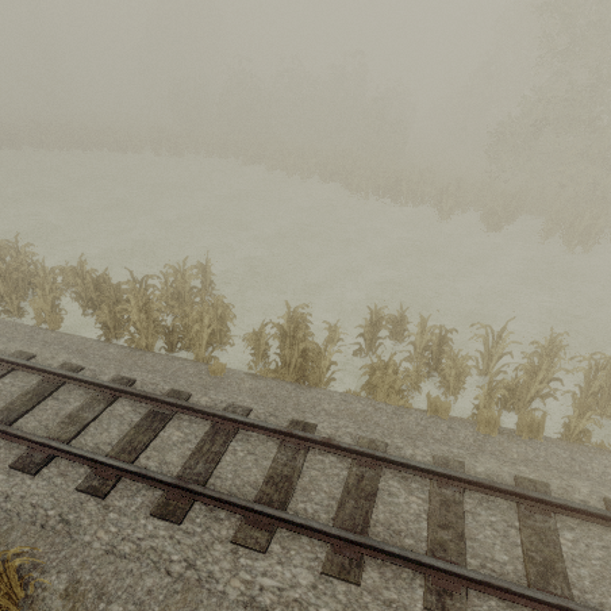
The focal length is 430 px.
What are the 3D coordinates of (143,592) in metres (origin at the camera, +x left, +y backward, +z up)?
(1.95, -4.93, -3.47)

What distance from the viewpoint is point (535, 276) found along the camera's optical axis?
16.7 metres

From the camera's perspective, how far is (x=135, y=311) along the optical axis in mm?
9909

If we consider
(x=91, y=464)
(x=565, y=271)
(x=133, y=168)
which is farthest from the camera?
(x=133, y=168)

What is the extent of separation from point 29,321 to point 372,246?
1324cm

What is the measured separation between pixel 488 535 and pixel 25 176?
111 ft

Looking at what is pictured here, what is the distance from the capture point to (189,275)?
12499 millimetres

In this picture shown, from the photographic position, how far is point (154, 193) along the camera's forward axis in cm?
2653

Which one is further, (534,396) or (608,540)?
(534,396)

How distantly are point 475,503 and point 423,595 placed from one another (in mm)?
1740

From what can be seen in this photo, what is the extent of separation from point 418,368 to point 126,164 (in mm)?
32052

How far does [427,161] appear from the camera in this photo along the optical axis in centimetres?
3391

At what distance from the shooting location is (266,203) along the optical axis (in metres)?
25.7

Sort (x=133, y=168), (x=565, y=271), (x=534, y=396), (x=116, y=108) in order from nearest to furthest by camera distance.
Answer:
(x=534, y=396), (x=565, y=271), (x=133, y=168), (x=116, y=108)

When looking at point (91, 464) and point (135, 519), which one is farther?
point (91, 464)

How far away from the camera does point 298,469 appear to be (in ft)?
21.3

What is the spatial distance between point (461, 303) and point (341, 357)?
5459 mm

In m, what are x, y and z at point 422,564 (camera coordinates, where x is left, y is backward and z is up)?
(-1.45, -5.19, -3.21)

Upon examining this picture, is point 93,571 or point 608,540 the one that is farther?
point 608,540
